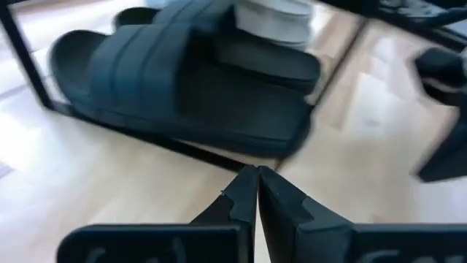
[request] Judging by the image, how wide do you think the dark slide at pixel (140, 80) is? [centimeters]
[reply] 9.5
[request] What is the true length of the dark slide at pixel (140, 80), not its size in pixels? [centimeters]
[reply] 25.9
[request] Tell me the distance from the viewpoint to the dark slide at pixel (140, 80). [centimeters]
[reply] 18.5
